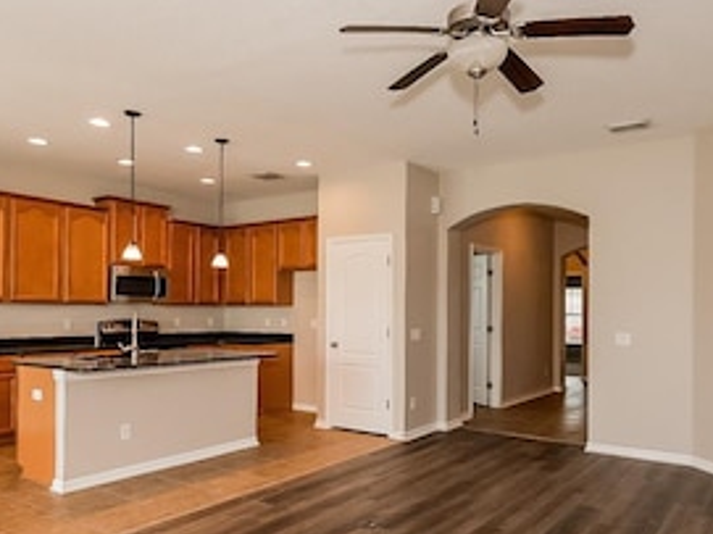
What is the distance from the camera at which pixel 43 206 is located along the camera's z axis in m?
6.71

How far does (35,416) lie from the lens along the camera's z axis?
486cm

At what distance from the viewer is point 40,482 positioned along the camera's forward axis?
478 centimetres

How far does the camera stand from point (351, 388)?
693 centimetres

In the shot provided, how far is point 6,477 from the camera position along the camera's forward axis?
495 centimetres

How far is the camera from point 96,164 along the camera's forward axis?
681cm

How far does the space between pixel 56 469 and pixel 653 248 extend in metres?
5.36

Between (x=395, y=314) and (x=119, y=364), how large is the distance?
2831 mm

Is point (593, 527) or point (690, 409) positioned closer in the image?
point (593, 527)

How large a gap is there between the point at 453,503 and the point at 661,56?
323 cm

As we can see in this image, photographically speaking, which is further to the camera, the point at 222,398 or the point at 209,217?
the point at 209,217

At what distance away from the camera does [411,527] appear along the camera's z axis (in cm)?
399

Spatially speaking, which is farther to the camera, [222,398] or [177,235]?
[177,235]

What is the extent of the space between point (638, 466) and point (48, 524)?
4654 mm

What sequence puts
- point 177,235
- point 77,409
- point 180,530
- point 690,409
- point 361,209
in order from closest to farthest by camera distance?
1. point 180,530
2. point 77,409
3. point 690,409
4. point 361,209
5. point 177,235

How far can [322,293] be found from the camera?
7262mm

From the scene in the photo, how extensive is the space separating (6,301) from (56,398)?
2441 mm

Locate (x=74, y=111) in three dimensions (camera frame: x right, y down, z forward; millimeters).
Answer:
(-2238, -1228, 4878)

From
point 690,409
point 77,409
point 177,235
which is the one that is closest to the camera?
point 77,409

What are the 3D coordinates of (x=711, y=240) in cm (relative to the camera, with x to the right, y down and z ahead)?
(300, -23, 535)

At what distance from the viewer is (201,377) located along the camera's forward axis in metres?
5.63

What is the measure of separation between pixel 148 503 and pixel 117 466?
733mm

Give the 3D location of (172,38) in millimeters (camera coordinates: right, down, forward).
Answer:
(-1046, -1288, 3479)
